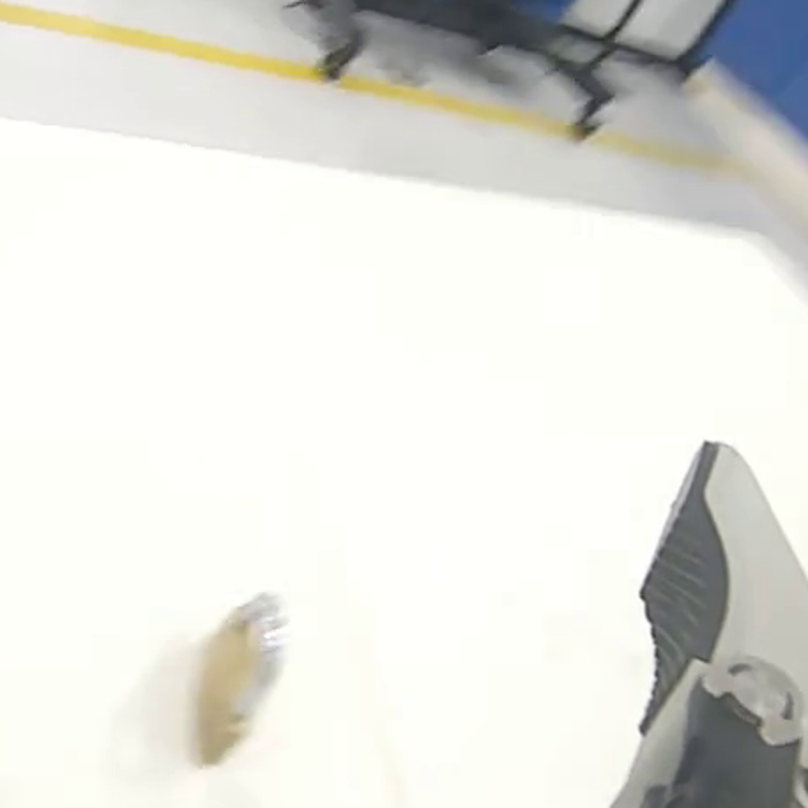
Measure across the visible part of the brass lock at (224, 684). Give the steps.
True size ≈ 6.3 cm
Opposite edges: (187, 753), (274, 595)
Apparent size = √((274 − 187)² + (753 − 595)²) = 180 px
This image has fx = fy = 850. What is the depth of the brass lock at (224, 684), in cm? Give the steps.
Distance from the camera = focal length × true size ÷ apparent size = 850 × 6.3 ÷ 180 = 29.8 cm
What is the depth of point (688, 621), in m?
0.103
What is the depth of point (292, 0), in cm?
263.5
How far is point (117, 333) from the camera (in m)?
0.399
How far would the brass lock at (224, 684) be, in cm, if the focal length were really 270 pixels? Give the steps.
Distance from the camera = focal length × true size ÷ apparent size = 270 × 6.3 ÷ 180 = 9.4 cm
